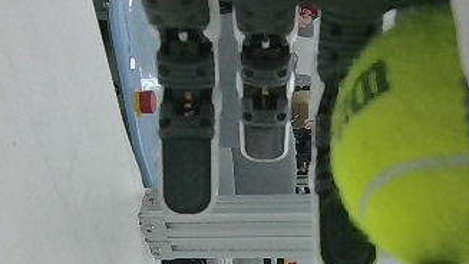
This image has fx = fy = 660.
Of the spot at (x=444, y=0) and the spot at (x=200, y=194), the spot at (x=444, y=0) is higher.
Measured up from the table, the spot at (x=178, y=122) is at 15 cm.
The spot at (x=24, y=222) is 0 cm above the table.
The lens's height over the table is 19 cm.
